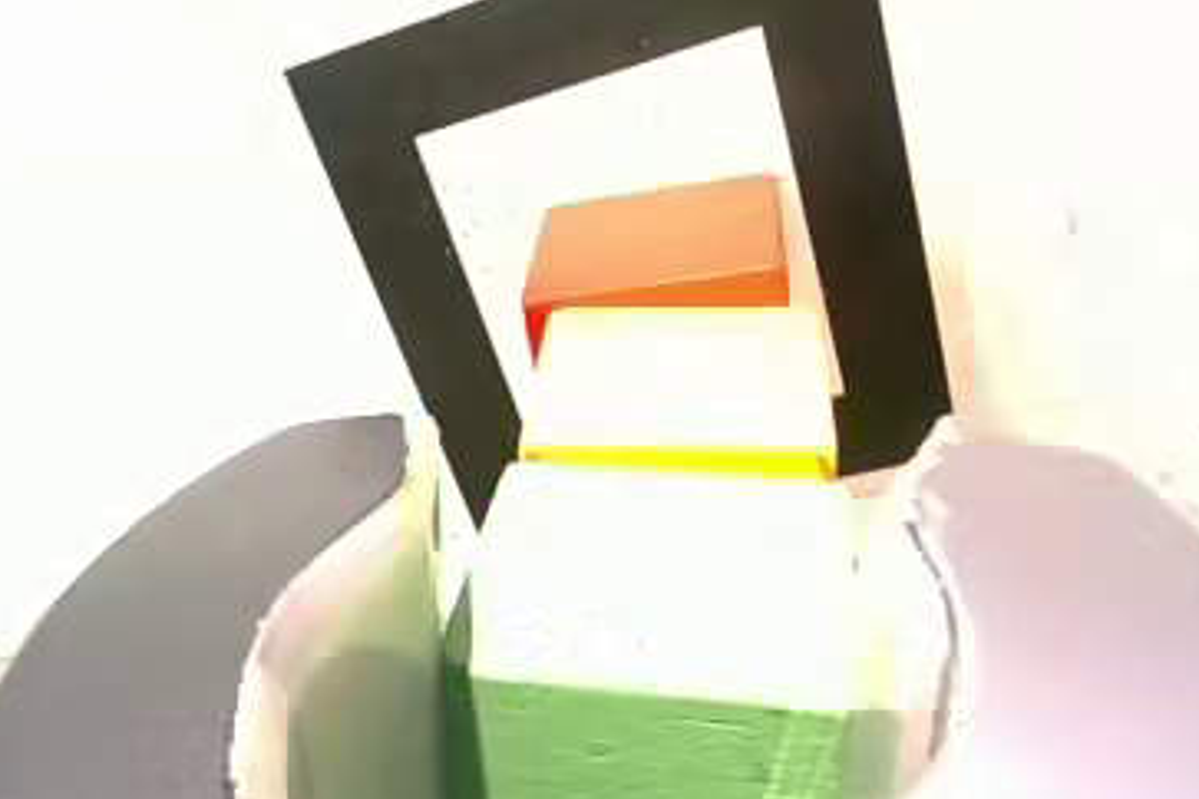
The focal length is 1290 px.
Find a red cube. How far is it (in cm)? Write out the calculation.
Pixel: (662, 245)
Edge pixels: (526, 285), (783, 237)
Apparent size = √((783 − 526)² + (285 − 237)²) = 261 px
Real size ≈ 4.0 cm
Distance = focal length × real size / apparent size = 1290 × 4.0 / 261 = 19.8 cm
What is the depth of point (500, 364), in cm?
25.3
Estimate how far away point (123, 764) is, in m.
0.080
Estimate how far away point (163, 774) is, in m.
0.078
